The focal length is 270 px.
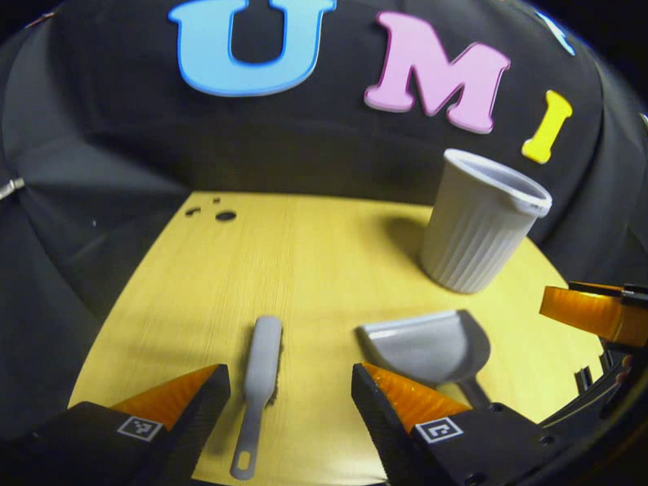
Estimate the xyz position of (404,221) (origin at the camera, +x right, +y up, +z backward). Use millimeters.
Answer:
(226, 67, -701)

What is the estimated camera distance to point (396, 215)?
28.54 inches

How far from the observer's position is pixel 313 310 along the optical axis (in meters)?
0.416

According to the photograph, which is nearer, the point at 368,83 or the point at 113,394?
the point at 113,394

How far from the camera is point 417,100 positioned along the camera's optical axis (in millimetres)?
418

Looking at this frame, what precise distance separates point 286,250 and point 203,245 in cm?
18.0

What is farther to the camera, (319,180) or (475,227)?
(319,180)

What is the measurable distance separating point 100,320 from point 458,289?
771mm

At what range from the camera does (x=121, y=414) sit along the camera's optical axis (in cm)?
6.3

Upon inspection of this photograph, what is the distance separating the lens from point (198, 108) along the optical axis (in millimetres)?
389

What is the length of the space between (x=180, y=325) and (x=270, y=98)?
467 millimetres

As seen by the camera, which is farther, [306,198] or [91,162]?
[306,198]

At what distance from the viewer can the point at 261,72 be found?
34.6 cm

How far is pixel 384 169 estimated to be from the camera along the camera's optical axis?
1.943 feet

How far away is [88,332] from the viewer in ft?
1.141

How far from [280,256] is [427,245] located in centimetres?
30.6

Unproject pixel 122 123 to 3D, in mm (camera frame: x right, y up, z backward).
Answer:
(-398, 288, -363)
